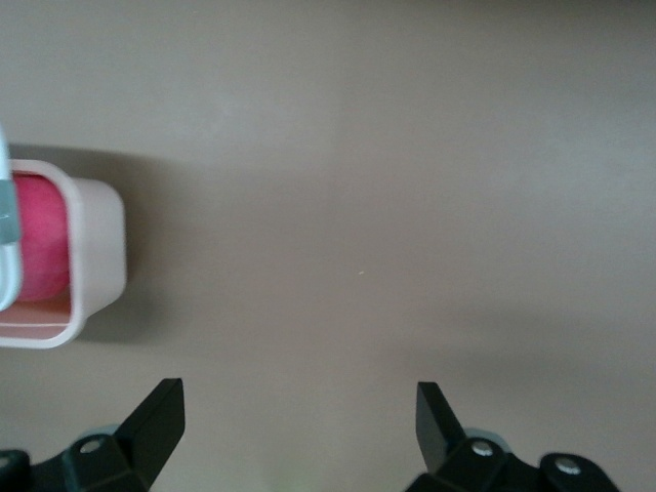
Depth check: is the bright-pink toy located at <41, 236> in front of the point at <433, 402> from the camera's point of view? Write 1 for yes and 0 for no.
0

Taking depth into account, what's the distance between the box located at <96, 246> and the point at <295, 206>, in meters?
Just about 0.277m.

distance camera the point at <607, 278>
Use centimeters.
Somewhere near 57.4cm.

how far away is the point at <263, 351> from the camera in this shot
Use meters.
Somewhere near 0.636m.

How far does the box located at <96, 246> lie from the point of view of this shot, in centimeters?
Roughly 52.8cm from the viewpoint.

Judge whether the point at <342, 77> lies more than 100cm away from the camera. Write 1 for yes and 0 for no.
0

